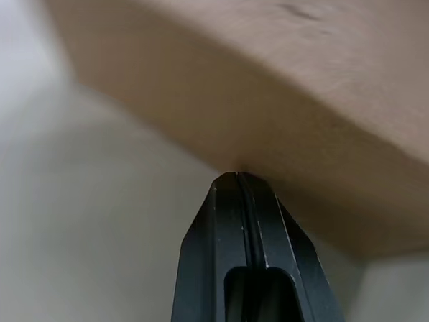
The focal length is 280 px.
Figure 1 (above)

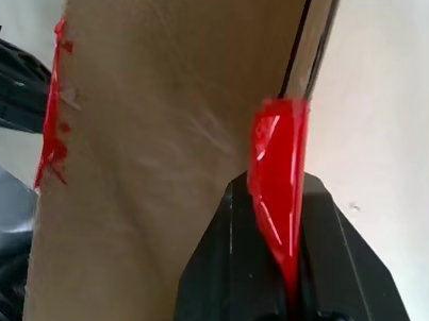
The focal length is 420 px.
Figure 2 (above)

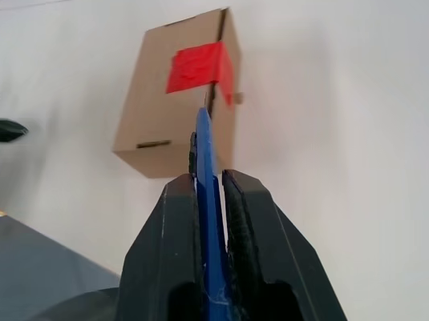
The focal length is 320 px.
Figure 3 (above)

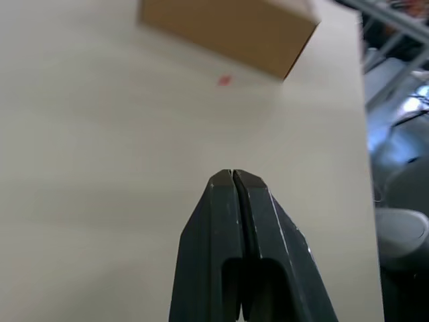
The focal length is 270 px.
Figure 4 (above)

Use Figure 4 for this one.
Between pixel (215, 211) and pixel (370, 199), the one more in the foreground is pixel (215, 211).
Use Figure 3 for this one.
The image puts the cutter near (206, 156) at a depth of 9.4 cm.
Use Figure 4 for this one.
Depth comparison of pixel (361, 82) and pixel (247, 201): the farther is pixel (361, 82).
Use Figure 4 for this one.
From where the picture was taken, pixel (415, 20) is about 98.8 cm away.
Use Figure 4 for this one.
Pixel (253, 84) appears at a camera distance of 20.7 cm.
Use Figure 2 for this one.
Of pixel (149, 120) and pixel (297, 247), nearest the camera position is pixel (297, 247).
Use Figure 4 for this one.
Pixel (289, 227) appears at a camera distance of 6.6 cm.
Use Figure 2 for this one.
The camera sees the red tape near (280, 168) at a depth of 6.3 cm.
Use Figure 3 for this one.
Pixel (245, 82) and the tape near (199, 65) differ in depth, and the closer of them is the tape near (199, 65).
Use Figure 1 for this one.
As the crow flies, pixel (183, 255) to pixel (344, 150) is 4.2 cm.
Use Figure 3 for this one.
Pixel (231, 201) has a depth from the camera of 7.9 cm.
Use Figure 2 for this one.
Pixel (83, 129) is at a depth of 10.8 cm.
